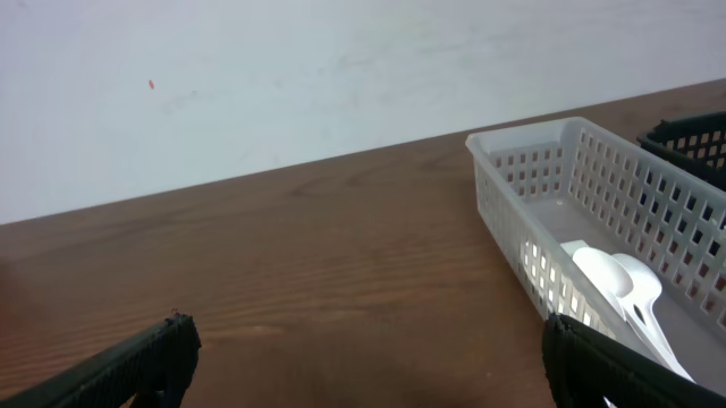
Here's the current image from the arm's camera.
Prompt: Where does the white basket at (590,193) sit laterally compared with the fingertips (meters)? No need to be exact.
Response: Right: 0.23 m

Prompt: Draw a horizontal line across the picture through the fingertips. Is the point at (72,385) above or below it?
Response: Below

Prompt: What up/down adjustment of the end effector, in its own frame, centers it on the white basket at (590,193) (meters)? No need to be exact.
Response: Down: 0.08 m

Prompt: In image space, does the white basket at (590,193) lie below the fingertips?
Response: No

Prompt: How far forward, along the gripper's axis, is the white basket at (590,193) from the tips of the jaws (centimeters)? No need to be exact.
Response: About 27 cm

